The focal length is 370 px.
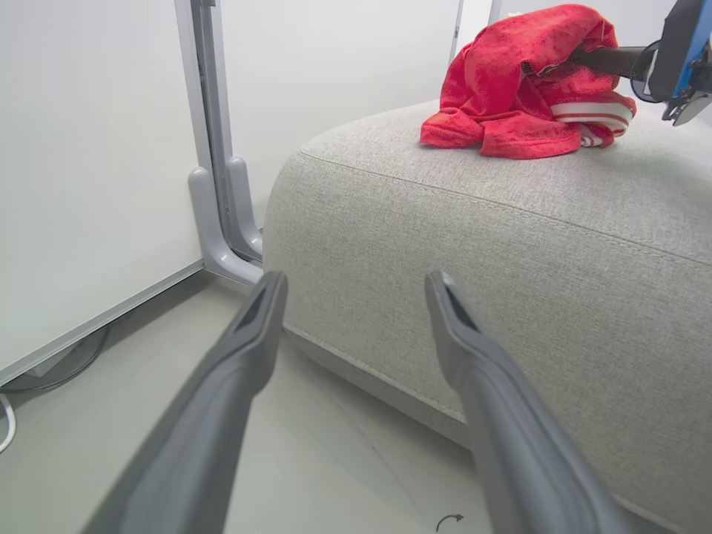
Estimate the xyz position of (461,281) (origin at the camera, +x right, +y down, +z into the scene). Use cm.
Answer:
(8.9, 1.2, 30.1)

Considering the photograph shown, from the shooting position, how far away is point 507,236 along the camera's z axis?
278 millimetres

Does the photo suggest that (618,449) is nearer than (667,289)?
No

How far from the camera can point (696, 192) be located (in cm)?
26.6

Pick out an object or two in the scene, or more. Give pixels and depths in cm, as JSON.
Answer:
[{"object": "seat", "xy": [560, 259], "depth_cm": 26.1}, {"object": "white wall panel", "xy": [41, 185], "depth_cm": 41.3}]

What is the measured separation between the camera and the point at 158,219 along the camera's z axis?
560 millimetres

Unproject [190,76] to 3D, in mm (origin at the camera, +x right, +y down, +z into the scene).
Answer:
(-245, -282, 524)

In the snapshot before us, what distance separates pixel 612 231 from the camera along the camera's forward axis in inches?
9.88

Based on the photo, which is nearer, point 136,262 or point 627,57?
point 627,57

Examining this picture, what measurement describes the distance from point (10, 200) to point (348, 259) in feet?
1.25

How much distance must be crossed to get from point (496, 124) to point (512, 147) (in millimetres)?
24

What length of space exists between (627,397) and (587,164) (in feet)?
0.63

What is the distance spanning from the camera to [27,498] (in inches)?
15.52

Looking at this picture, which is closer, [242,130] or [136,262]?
[136,262]

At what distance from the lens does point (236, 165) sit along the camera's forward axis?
25.52 inches

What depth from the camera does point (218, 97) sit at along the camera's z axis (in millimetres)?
578

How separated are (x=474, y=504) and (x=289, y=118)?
0.71 meters

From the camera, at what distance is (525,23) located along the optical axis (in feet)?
0.96
